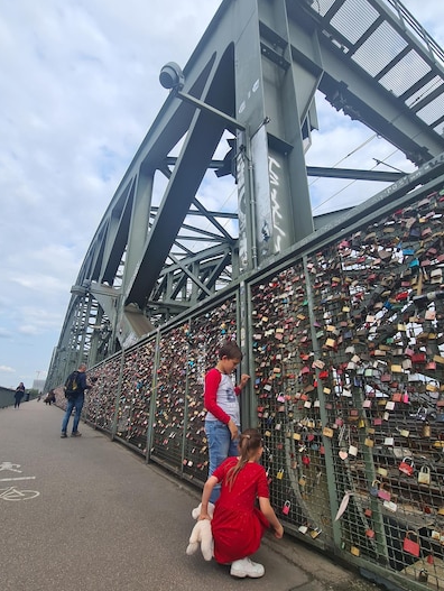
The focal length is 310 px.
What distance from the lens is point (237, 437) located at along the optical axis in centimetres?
236

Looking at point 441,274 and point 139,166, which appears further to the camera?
point 139,166

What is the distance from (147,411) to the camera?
15.7 ft

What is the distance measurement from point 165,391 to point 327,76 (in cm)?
647

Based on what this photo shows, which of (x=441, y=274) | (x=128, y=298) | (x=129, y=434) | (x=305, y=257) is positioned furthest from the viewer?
(x=128, y=298)

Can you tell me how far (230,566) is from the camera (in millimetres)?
1783

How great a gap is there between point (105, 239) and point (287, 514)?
584 inches

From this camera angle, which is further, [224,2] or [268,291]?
[224,2]

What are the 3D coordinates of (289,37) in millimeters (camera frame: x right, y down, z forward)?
(1082, -4130, 5012)

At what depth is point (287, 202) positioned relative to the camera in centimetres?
362

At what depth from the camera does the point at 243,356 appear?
2.85 metres

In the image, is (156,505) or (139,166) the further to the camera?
(139,166)

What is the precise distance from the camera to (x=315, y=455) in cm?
209

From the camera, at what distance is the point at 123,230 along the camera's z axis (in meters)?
12.2

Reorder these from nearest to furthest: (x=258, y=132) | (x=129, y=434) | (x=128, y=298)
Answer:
(x=258, y=132) < (x=129, y=434) < (x=128, y=298)

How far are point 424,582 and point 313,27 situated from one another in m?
7.43

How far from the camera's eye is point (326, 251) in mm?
2289

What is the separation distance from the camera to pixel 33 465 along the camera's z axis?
372 centimetres

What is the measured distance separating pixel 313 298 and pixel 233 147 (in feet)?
11.7

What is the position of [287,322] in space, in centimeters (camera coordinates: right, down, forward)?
(52, 22, 250)

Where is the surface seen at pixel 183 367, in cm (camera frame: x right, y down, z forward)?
(-50, 92, 397)

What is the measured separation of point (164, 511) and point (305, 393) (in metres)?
1.61

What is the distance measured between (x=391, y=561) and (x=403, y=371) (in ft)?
3.33
